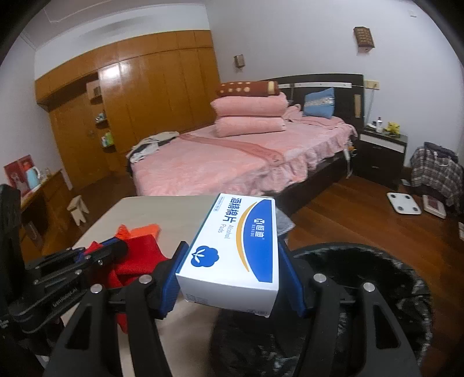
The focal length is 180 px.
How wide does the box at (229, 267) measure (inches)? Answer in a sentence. The box at (229, 267) has a width of 2.1 inches.
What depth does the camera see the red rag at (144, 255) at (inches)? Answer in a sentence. By my estimate, the red rag at (144, 255) is 6.3 inches from the camera.
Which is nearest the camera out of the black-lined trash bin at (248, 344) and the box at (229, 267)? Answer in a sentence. Comparing the black-lined trash bin at (248, 344) and the box at (229, 267), the smaller distance from the camera belongs to the box.
